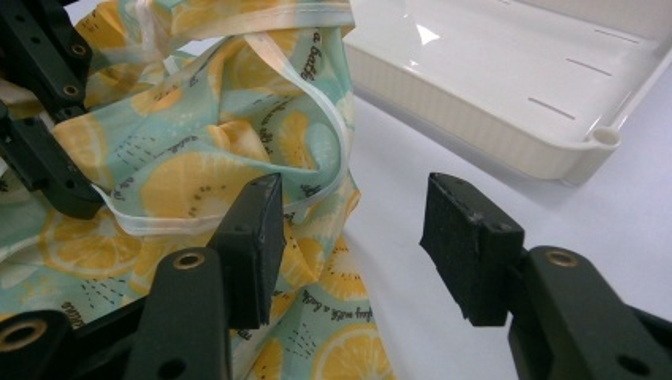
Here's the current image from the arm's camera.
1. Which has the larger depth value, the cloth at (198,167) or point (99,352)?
The more distant is the cloth at (198,167).
